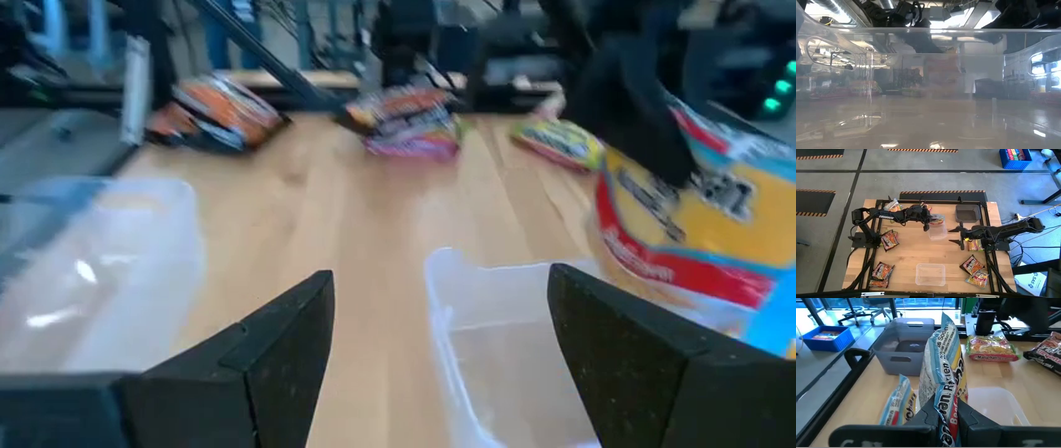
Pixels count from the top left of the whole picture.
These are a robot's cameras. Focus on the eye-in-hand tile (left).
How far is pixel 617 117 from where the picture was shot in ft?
0.704

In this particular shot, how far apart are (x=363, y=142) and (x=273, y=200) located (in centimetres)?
13.8

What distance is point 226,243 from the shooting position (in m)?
0.394

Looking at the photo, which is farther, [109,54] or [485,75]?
[109,54]

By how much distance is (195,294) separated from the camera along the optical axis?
0.343 m

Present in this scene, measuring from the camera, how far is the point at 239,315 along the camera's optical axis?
0.326 metres

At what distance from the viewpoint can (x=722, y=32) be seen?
20.4cm

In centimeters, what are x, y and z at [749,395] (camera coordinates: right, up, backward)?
(4.4, -2.2, -5.0)

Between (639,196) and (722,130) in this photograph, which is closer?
(722,130)

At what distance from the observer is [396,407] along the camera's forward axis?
27.0 cm

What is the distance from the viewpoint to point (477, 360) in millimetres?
300

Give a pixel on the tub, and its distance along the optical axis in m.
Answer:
[516,354], 0.303 m

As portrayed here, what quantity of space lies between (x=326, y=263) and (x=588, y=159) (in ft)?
1.113

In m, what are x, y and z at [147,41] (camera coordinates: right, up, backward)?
(-0.355, 0.254, -0.566)

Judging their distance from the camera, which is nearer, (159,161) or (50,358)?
(50,358)

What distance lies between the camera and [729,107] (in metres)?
2.803

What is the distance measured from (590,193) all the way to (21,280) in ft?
1.903
